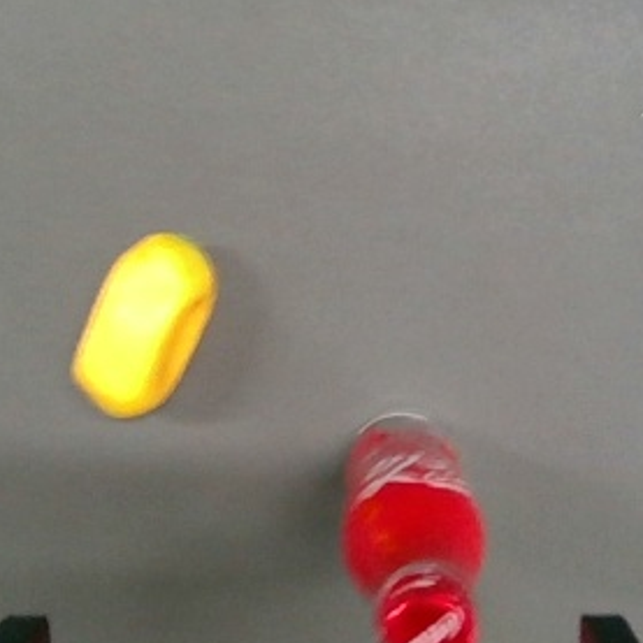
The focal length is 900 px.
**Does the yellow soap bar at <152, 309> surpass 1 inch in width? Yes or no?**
yes

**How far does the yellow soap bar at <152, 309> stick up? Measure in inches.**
approx. 1.8 inches

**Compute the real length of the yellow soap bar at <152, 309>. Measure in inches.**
approx. 3.2 inches

